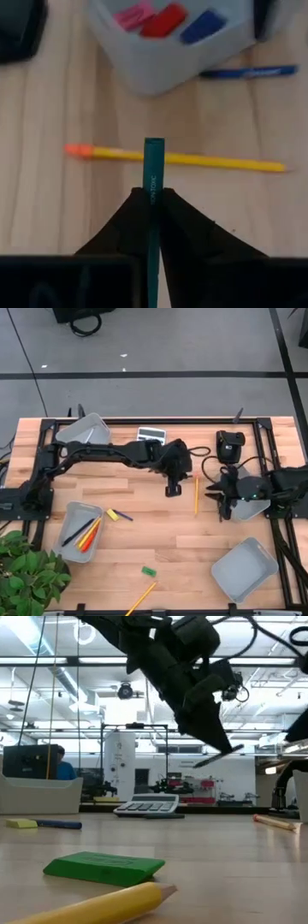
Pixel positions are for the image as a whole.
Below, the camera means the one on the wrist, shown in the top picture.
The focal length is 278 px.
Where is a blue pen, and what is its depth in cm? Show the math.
Position in the image: (248, 72)
Edges: (199, 75), (297, 69)
Size in pixels = sqrt((297 - 199)^2 + (75 - 69)^2) = 98 px
Actual size: about 8.8 cm
Depth = focal length * actual size / size in pixels = 278 * 8.8 / 98 = 25.0 cm
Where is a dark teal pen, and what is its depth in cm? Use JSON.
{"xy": [152, 175], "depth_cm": 10.0}
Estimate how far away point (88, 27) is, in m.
0.268
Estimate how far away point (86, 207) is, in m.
0.214
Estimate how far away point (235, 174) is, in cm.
22.1
